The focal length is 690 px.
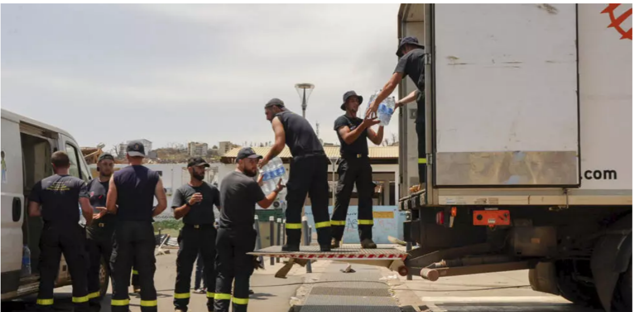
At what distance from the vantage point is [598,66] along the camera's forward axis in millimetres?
6566

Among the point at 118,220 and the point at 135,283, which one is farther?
the point at 135,283

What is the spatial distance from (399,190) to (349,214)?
60.8 ft

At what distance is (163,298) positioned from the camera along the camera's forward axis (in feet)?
32.6

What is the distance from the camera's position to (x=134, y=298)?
9.64 metres

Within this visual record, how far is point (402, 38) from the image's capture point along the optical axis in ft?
29.2

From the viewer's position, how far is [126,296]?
6941 millimetres

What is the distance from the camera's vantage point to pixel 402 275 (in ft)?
24.8

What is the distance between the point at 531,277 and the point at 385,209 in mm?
22264

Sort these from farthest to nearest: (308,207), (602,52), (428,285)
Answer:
(308,207) → (428,285) → (602,52)

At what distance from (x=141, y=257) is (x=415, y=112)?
3887mm

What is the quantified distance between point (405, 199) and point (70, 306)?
14.7 feet

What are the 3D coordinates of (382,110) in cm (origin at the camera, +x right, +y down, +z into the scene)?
(76, -52, 787)

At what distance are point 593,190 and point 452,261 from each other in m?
1.74

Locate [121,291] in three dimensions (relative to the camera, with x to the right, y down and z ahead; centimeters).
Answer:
(-195, 136, 689)

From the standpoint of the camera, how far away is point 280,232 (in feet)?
55.3

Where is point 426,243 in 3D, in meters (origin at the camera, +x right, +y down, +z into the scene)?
(1.25, 0.99, 7.79)

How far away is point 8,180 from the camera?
699 cm

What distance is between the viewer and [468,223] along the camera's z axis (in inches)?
279

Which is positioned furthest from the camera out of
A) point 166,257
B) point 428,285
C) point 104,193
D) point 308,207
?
point 308,207

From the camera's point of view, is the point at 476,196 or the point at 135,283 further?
the point at 135,283

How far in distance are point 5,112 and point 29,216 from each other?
1.17 meters
